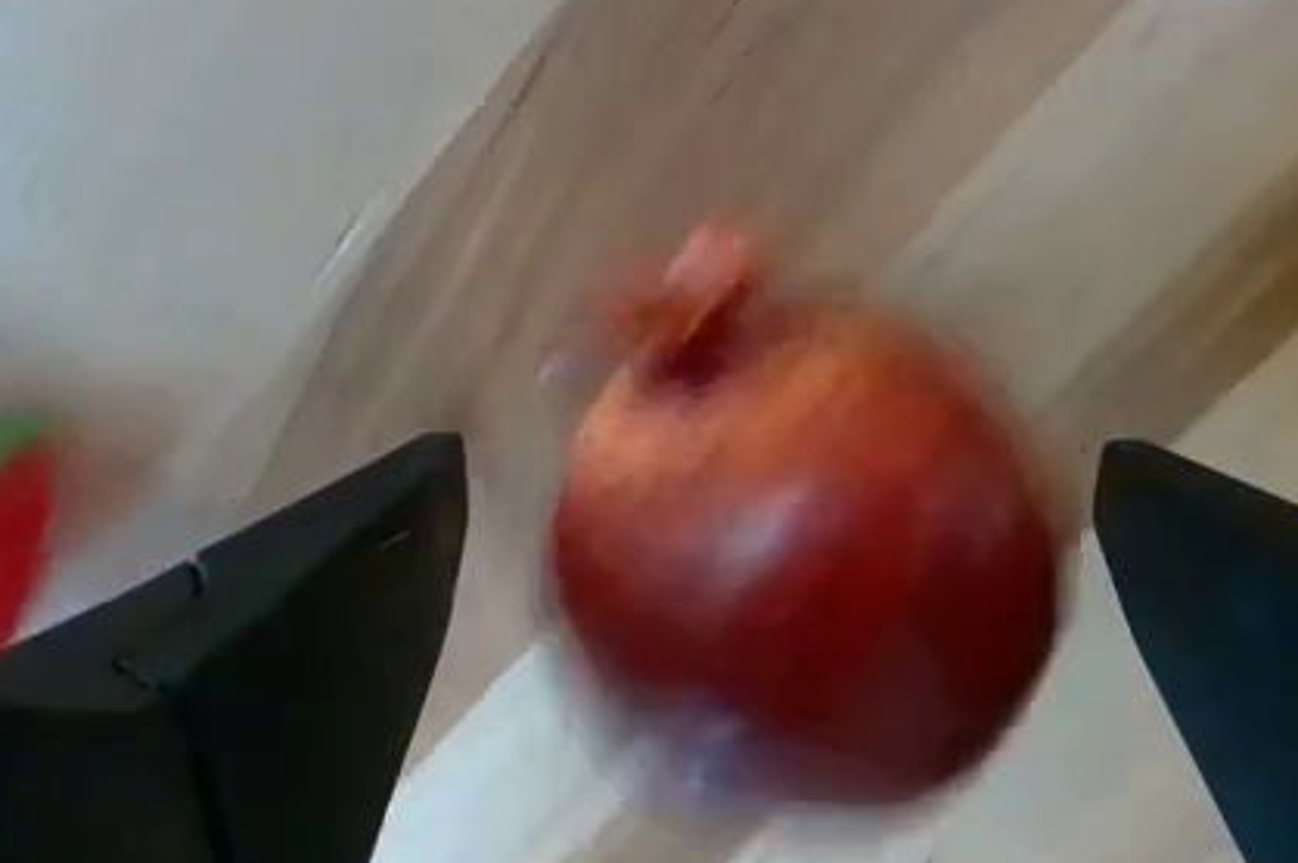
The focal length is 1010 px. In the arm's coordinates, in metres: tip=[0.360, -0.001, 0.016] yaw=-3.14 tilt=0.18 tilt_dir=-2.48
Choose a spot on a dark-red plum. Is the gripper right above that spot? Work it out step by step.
Dark-red plum: pixel (799, 544)
Where the gripper would land: (782, 499)
Error right in the picture ≈ -0.006 m
Error up in the picture ≈ 0.010 m (as if seen from straight overhead; perspective puts the point's pixel below the landing spot)
Picture right, in the arm's axes = (cos(yaw), sin(yaw)) = (cos(-3.14), sin(-3.14)) = (-1.000, -0.002)
Picture up, in the arm's axes = (-sin(yaw), cos(yaw)) = (0.002, -1.000)
Move = error right × picture right + error up × picture up = -0.006 × (-1.000, -0.002) + 0.010 × (0.002, -1.000) = (0.006, -0.010) m
Target = tip + move = (0.360, -0.001) + (0.006, -0.010) = (0.366, -0.011) m
Distance to move = √(0.006² + (-0.010)²) = 0.012 m
Lined up (within 0.02 m)? 0.012 < 0.02, so yes
